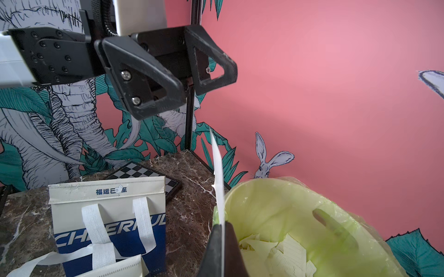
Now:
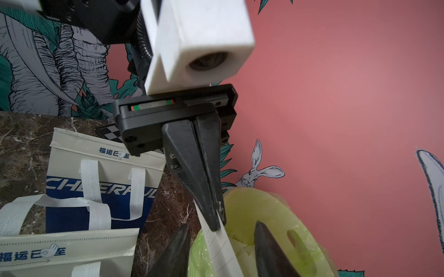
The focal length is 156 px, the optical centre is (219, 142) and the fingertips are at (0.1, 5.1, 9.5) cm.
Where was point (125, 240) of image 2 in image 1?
[129, 271]
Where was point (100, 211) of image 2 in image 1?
[103, 251]
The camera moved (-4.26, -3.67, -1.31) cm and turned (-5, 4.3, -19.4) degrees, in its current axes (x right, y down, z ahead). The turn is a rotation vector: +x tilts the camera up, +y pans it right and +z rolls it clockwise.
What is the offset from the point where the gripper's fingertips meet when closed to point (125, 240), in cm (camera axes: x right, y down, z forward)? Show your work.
In image 1: (129, 271)
Lens distortion: small
Corrected for the turn = (129, 271) rotated by (5, -4.3, 19.4) degrees = (82, 218)
Parallax in x = 82 − 125 = -43 px
Pixels from centre = 82 − 219 = -137 px
Depth = (focal length × move right − pixels from centre × move ahead) ÷ parallax = (156 × (-4.26) − (-137) × (-1.31)) ÷ (-43) = (-664.56 − 179.47) ÷ (-43) = -844.03 ÷ (-43) = 19.6 cm
Right of the camera ≈ -12.0 cm
Down from the camera ≈ 11.6 cm
Offset = (right, down, depth) − fingertips = (-12.0, 11.6, 19.6) − (0.1, 5.1, 9.5) = (-12.1, 6.5, 10.1) cm
Between the fingers? no
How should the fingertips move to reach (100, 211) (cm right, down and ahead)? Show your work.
In image 1: (103, 251)
Lens distortion: small
Corrected for the turn = (103, 251) rotated by (5, -4.3, 19.4) degrees = (61, 192)
Parallax in x = 61 − 100 = -39 px
Pixels from centre = 61 − 219 = -158 px
Depth = (focal length × move right − pixels from centre × move ahead) ÷ parallax = (156 × (-4.26) − (-158) × (-1.31)) ÷ (-39) = (-664.56 − 206.98) ÷ (-39) = -871.54 ÷ (-39) = 22.3 cm
Right of the camera ≈ -17.1 cm
Down from the camera ≈ 9.4 cm
Offset = (right, down, depth) − fingertips = (-17.1, 9.4, 22.3) − (0.1, 5.1, 9.5) = (-17.2, 4.3, 12.8) cm
Between the fingers? no
